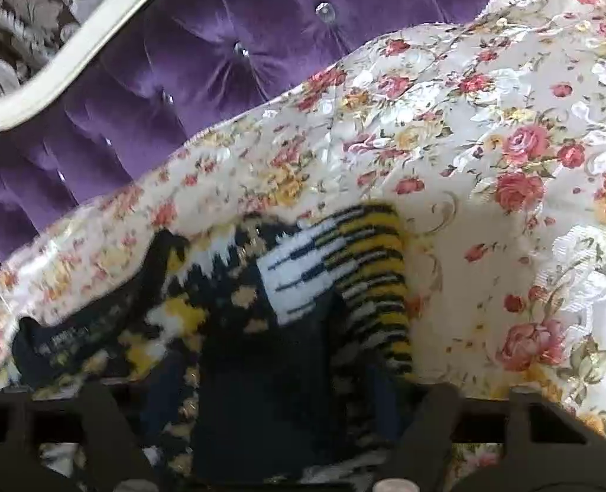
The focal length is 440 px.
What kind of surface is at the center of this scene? It is a bed with a pale floral cover.
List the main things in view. Patterned knit garment, floral bedspread, purple tufted headboard, dark gripper jaws
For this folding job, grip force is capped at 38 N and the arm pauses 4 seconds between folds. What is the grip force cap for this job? 38 N
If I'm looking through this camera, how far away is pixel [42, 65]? ~47.8 centimeters
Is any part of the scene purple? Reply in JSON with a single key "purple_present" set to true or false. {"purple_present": true}
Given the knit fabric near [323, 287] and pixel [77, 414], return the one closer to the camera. pixel [77, 414]
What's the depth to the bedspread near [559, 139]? ~18.2 centimeters
